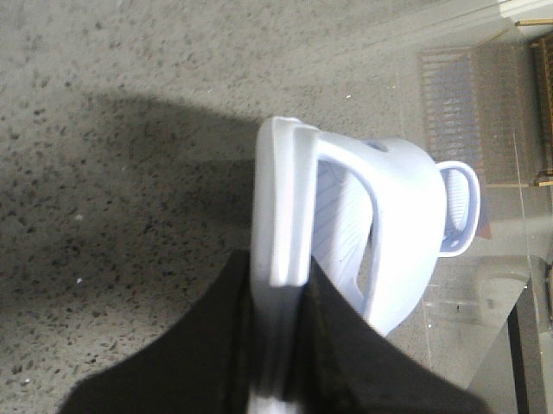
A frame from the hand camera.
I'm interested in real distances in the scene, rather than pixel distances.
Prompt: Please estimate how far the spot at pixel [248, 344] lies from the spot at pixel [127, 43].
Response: The distance from the spot at pixel [248, 344] to the spot at pixel [127, 43] is 15.5 centimetres.

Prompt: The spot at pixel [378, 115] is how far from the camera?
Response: The camera is separated from the spot at pixel [378, 115] by 40.2 centimetres.

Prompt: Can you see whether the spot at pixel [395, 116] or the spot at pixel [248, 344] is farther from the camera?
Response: Checking the spot at pixel [395, 116] against the spot at pixel [248, 344], the farther from the camera turns out to be the spot at pixel [395, 116].

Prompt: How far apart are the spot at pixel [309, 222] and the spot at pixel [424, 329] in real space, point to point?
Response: The estimated distance from the spot at pixel [424, 329] to the spot at pixel [309, 222] is 39.4 centimetres.

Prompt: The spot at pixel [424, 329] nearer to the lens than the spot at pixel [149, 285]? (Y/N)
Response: N.

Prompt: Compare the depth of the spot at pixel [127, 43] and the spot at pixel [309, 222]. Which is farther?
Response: Between the spot at pixel [127, 43] and the spot at pixel [309, 222], the object deeper in the scene is the spot at pixel [127, 43].

